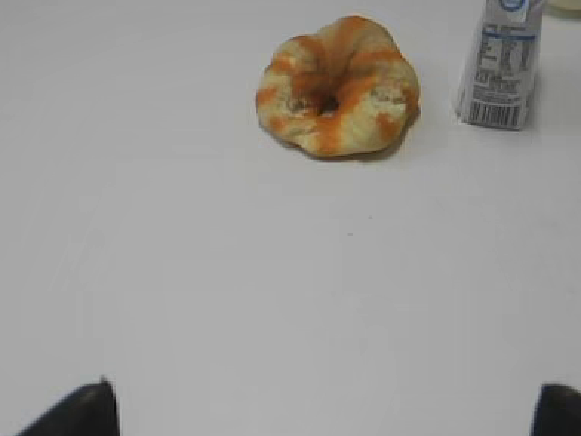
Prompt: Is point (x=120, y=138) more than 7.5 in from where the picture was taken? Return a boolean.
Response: True

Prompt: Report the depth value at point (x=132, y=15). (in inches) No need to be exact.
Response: 22 in

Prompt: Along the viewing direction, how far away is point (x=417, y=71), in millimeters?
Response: 519 mm

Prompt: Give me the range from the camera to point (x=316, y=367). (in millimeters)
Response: 358 mm

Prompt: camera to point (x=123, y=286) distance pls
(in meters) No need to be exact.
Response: 0.39 m

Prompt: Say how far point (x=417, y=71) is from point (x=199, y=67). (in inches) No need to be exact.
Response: 6 in

